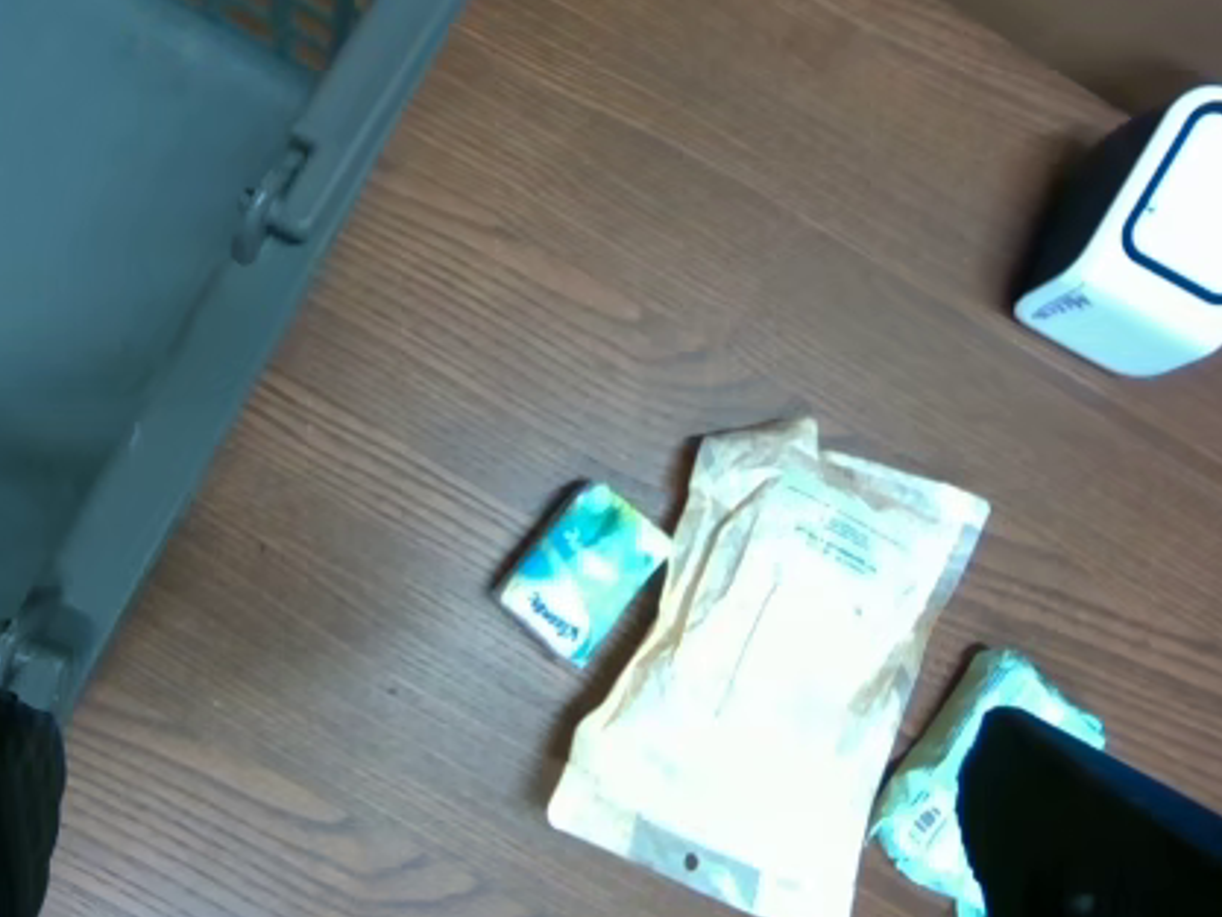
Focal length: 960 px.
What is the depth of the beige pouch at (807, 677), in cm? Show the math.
True span ~ 12.4 cm
Edges: (660, 614), (897, 717)
Apparent span = sqrt((897 - 660)**2 + (717 - 614)**2) = 258 px
Depth = focal length * true span / apparent span = 960 * 12.4 / 258 = 46.1 cm
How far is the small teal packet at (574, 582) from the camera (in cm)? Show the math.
True span ~ 7.3 cm
Edges: (536, 633), (632, 507)
Apparent span = sqrt((632 - 536)**2 + (633 - 507)**2) = 158 px
Depth = focal length * true span / apparent span = 960 * 7.3 / 158 = 44.4 cm
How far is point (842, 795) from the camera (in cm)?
44.2
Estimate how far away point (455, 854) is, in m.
0.443
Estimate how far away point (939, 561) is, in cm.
46.9
